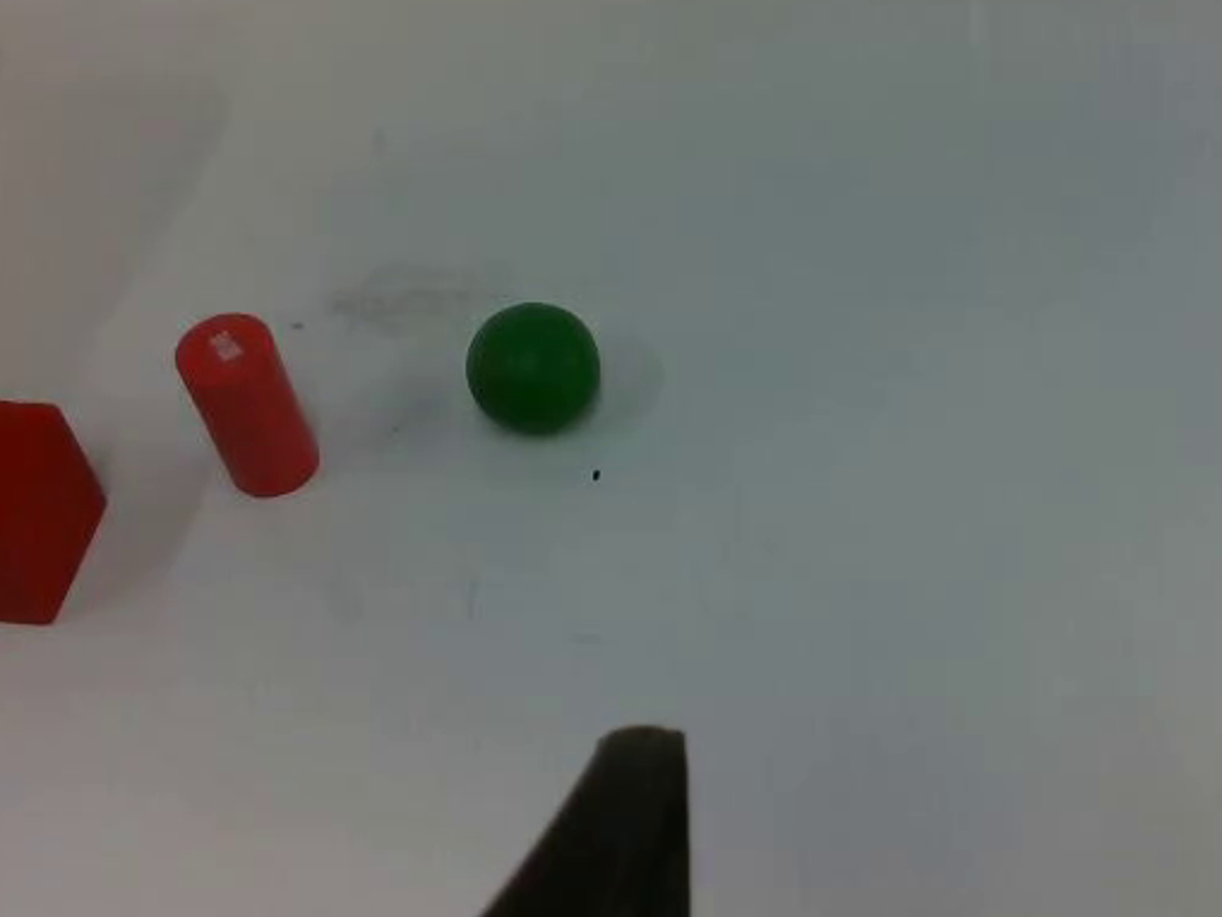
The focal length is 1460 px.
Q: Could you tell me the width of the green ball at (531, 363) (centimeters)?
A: 4.3 cm
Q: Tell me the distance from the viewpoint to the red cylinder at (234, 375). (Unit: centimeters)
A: 43.6 cm
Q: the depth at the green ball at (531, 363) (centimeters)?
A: 47.4 cm
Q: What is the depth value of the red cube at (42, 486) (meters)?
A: 0.434 m
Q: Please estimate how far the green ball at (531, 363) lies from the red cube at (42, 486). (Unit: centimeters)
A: 14.8 cm
